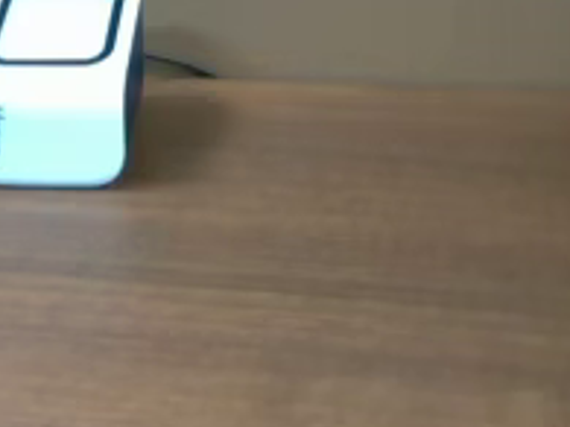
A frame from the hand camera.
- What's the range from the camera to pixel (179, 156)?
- ~54.5cm
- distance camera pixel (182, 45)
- ~63.0cm
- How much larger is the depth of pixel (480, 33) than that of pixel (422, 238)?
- ~13.5cm
